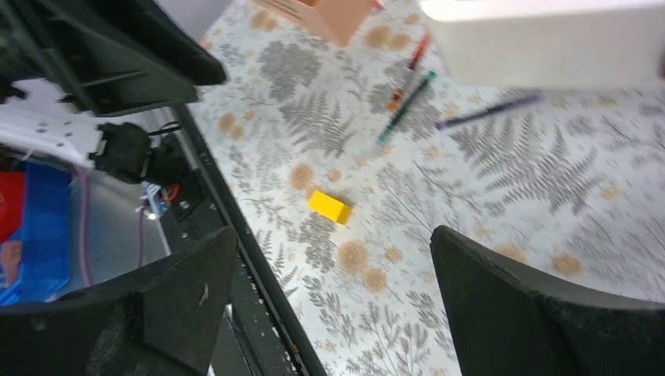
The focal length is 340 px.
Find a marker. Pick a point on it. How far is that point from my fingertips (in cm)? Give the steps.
Where the fingertips would meet: at (333, 233), depth ≈ 14.9 cm
Marker: at (430, 77), depth ≈ 44.1 cm
Ahead = object depth − fingertip depth = 44.1 − 14.9 = 29.2 cm
Right of the fingertips ≈ 12.5 cm
Down from the fingertips ≈ -16.7 cm
Straight-line distance = √(ahead² + right² + down²) = √(29.2² + 12.5² + (-16.7)²) = 35.9 cm
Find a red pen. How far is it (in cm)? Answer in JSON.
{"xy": [423, 45], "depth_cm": 45.8}
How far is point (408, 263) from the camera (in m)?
0.392
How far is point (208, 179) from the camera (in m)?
0.596
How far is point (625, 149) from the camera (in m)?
0.323
